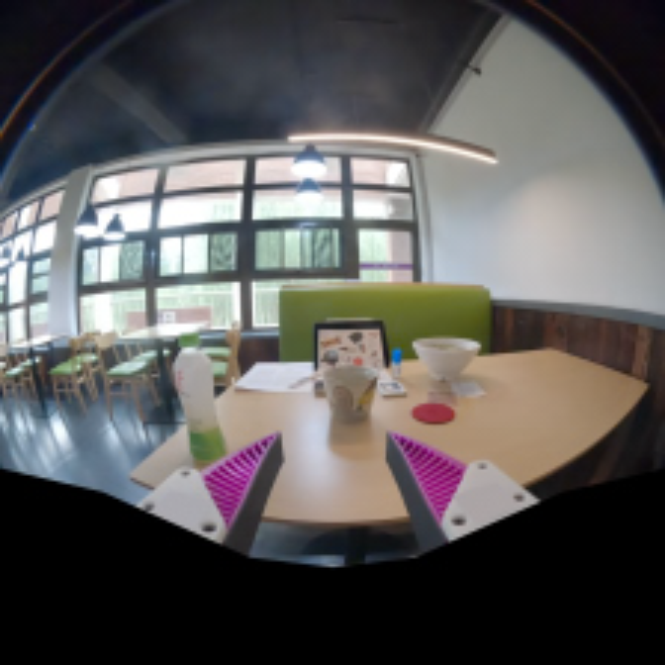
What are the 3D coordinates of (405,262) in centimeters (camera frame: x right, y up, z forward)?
(99.5, 94.7, 340.4)

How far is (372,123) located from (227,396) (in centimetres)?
356.5

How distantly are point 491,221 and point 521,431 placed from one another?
1.972 m

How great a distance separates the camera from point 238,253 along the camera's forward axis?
309.4cm

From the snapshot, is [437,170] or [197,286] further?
[197,286]

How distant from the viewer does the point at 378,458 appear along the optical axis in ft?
1.106

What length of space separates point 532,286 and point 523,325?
1.371 feet

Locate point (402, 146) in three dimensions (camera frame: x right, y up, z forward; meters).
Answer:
(0.964, 2.566, 2.839)

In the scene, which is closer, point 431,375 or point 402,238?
point 431,375

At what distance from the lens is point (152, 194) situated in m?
2.518

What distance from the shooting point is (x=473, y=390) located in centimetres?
56.4

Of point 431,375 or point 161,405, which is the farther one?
point 161,405

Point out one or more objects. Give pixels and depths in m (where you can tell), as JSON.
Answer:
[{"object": "green bench seat", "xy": [387, 313]}, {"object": "long ceiling lamp", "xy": [387, 141]}, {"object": "light wooden table", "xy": [506, 417], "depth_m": 0.398}, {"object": "white bowl", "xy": [446, 360], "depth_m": 0.617}, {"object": "small red disc", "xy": [434, 411], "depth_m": 0.474}, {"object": "dark framed card", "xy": [348, 336], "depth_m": 0.886}]

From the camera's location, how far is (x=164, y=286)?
112.67 inches

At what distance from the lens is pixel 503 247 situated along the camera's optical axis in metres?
1.595

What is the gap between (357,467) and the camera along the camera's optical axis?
1.038 feet

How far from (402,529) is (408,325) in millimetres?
1103

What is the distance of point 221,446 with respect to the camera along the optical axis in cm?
33.0
